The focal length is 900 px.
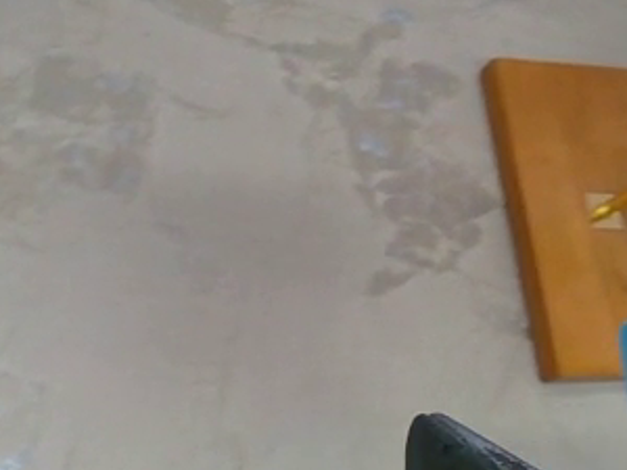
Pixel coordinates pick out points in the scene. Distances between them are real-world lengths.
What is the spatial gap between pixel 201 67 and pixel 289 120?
0.203ft

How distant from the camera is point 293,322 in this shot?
50.9 centimetres

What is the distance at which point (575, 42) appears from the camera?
67.7cm

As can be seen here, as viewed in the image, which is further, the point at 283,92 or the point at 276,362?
the point at 283,92

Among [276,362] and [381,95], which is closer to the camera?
[276,362]

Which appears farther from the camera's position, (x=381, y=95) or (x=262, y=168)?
(x=381, y=95)

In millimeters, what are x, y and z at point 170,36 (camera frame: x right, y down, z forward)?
(-88, -120, 545)

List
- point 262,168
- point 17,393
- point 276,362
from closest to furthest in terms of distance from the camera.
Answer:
point 17,393, point 276,362, point 262,168

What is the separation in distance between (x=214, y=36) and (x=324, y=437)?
0.824 ft

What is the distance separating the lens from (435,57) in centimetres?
62.0

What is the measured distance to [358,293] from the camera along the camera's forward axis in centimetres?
53.3

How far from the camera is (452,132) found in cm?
60.2

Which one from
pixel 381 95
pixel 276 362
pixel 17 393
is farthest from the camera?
pixel 381 95

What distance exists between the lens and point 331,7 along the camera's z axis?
601mm

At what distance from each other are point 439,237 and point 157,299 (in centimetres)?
18.6

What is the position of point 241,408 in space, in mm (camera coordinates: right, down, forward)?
(-40, 93, 478)

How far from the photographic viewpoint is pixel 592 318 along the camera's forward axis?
22.33 inches

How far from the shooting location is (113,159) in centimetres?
50.1

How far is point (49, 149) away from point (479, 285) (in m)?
0.27

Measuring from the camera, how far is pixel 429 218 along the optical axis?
0.57 metres

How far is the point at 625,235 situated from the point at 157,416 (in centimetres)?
32.4

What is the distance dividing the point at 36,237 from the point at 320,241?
0.17 meters

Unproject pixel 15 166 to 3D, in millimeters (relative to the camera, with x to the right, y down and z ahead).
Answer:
(-163, -38, 476)
